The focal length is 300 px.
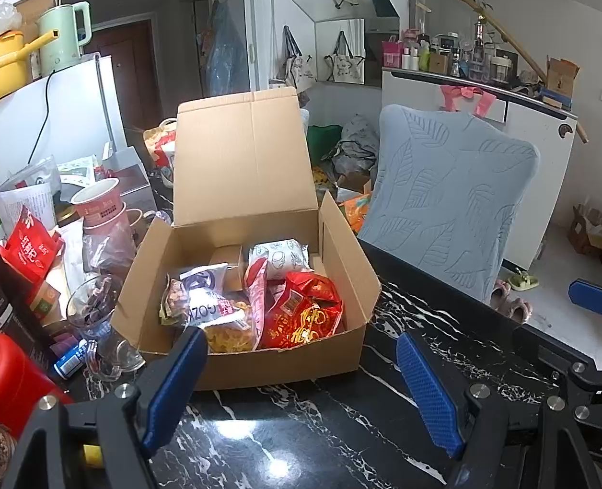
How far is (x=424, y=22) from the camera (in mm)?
1429

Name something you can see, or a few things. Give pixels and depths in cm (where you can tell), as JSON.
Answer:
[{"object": "open cardboard box", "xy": [349, 272], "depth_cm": 32.8}, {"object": "pink cup", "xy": [102, 205], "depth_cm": 36.0}, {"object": "grey-blue chair", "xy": [449, 195], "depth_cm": 66.5}, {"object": "glass", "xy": [95, 310]}, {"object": "red-lidded jar", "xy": [8, 378]}, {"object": "black marble table", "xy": [291, 445], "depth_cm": 24.8}]

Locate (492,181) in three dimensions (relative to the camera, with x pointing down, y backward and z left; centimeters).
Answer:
(-15.3, -59.2, -46.1)

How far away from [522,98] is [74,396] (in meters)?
1.829

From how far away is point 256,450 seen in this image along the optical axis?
0.242 m

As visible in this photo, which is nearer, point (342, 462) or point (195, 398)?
point (342, 462)

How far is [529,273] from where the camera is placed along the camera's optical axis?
4.639 feet

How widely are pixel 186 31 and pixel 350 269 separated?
3.296m

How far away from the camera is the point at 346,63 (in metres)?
2.166

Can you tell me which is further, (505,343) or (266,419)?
(505,343)

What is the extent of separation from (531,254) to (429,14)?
165.1 cm

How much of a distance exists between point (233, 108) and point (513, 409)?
1.803 ft

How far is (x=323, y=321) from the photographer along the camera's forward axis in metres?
0.339

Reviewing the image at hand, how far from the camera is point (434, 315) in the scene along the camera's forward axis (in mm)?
378

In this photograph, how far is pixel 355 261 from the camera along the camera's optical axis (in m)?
0.317

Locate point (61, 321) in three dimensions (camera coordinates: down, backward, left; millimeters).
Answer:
(105, -299, 334)

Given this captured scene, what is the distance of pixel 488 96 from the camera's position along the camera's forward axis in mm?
1070

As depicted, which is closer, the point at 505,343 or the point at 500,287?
the point at 505,343
